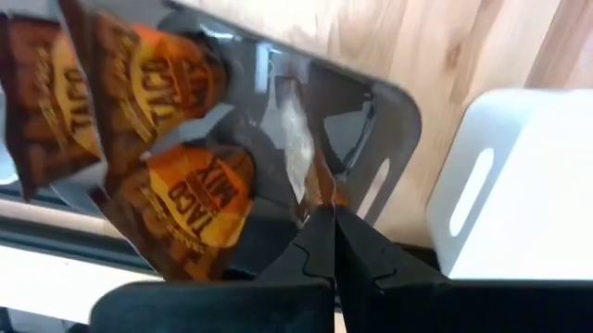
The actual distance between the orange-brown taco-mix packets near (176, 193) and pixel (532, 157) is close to 188 millimeters.
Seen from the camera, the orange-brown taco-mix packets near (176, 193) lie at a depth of 170 millimeters.
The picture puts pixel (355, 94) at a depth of 223 millimeters.
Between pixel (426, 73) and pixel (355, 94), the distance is 52 millimeters.
